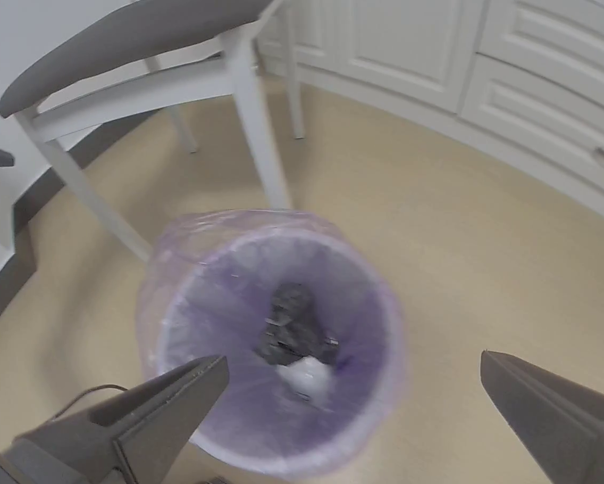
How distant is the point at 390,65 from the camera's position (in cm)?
63.2

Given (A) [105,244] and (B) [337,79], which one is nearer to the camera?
(A) [105,244]

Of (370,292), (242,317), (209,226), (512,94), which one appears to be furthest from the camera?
(512,94)

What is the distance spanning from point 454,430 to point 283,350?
1.028 ft

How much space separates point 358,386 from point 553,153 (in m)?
0.681

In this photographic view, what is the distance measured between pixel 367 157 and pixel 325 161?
0.110 m

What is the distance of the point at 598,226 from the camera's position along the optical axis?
448 mm

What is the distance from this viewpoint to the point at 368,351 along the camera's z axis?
0.863 ft

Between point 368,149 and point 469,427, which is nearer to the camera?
point 469,427

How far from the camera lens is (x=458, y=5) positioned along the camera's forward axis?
1.287 ft

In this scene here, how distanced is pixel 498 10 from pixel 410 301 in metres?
0.606

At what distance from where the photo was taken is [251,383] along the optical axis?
0.313 meters

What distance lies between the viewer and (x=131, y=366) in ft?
1.611

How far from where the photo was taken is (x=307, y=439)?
0.201 meters

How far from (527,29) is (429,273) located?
531mm

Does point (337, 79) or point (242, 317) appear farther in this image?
point (337, 79)

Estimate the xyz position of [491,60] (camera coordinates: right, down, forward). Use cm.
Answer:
(39.9, -39.2, 43.3)

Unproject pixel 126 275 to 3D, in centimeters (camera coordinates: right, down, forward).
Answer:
(-41.1, 8.2, 60.3)

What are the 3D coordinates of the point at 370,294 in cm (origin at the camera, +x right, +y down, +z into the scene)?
(6.5, 5.1, 25.9)

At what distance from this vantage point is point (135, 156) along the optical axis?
0.849m

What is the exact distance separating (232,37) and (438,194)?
0.539m

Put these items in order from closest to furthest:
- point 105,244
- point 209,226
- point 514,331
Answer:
point 209,226
point 514,331
point 105,244

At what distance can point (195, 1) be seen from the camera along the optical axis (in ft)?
0.712
